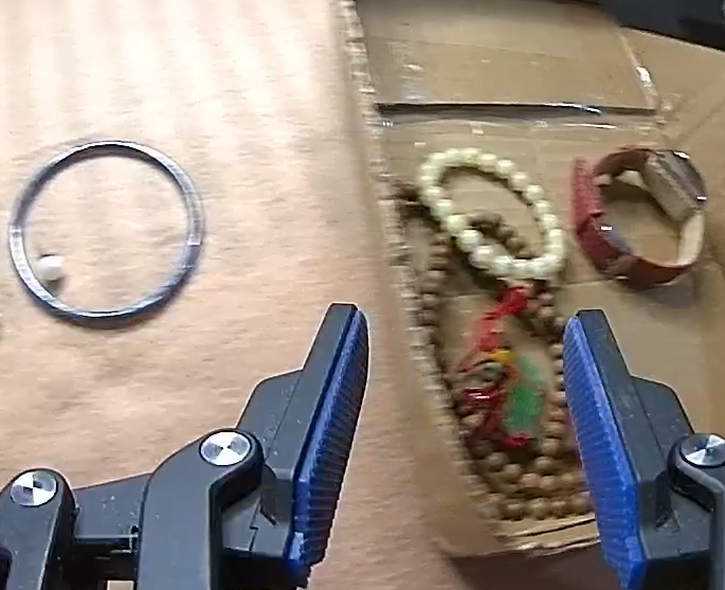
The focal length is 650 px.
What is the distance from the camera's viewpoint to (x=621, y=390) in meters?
0.098

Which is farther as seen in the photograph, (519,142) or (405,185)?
(519,142)

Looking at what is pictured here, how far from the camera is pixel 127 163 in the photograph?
9.18 inches

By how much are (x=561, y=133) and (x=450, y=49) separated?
2.50 inches

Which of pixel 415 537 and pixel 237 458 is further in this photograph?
pixel 415 537

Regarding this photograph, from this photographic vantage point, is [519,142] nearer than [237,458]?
No

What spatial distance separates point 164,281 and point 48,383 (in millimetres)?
55

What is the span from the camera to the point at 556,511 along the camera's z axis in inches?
7.63

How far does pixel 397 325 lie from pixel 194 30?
16.4 cm

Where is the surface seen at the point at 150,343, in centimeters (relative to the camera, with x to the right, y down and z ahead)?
(-7.1, 1.8, 21.2)

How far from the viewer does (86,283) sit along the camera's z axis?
0.214m

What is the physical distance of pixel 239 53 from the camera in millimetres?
264

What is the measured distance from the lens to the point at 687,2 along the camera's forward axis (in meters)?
0.105

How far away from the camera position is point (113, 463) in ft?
0.635

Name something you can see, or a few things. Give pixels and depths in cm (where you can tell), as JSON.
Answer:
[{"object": "dark bangle", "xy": [106, 229]}, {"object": "pale bead bracelet", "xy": [492, 213]}, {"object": "red-strapped watch", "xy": [640, 218], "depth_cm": 26.7}]

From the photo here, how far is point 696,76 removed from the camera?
0.268 m

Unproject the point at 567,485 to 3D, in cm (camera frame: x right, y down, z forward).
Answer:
(6.3, 6.4, 19.7)

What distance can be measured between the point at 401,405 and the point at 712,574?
5.95 inches
